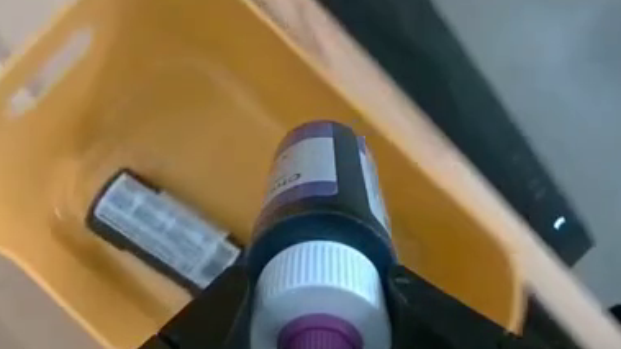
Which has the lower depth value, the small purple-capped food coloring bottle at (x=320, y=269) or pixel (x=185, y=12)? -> small purple-capped food coloring bottle at (x=320, y=269)
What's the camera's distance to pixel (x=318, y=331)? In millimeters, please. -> 87
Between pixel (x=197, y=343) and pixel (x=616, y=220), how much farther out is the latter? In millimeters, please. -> 1086
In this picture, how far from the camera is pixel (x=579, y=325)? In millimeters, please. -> 271
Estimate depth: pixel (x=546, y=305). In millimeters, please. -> 267
